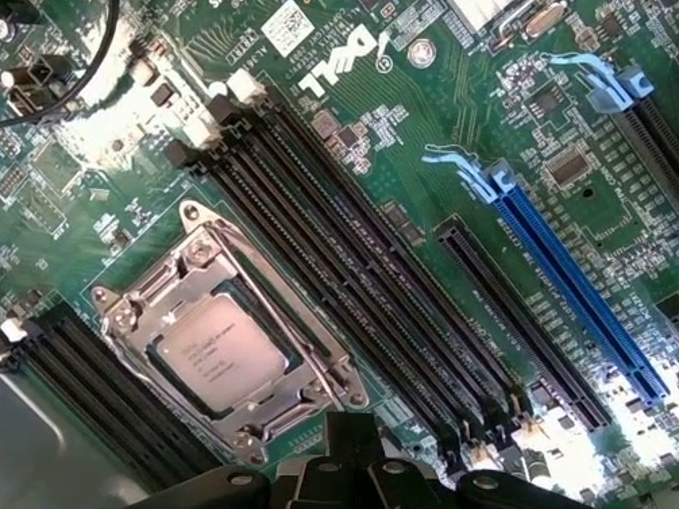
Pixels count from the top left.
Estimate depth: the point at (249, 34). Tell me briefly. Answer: The point at (249, 34) lies at roughly 17.0 cm from the camera.
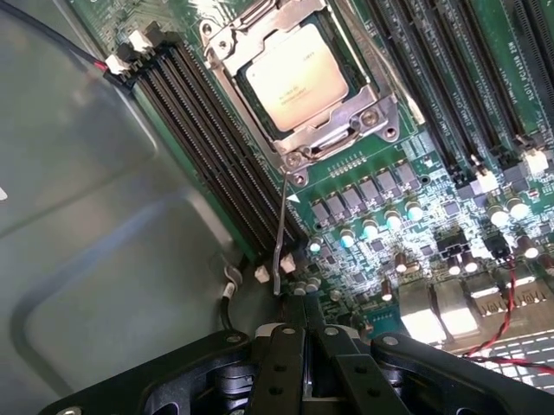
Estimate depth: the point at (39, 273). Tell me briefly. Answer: The point at (39, 273) lies at roughly 12.7 cm from the camera.
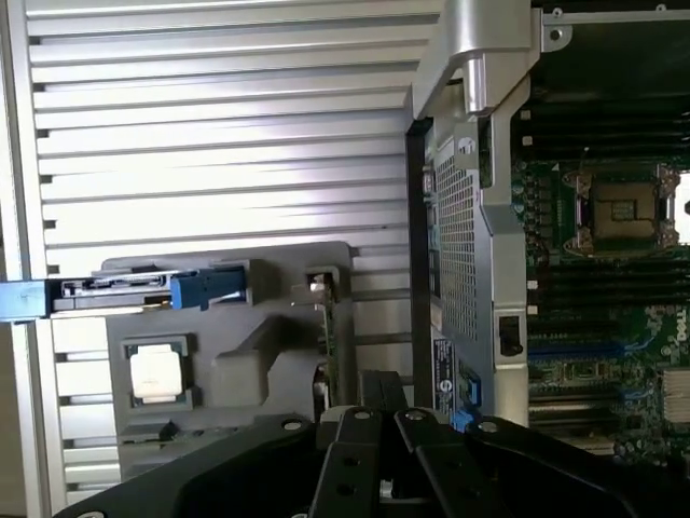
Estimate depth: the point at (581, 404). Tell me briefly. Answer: The point at (581, 404) lies at roughly 36.2 cm from the camera.
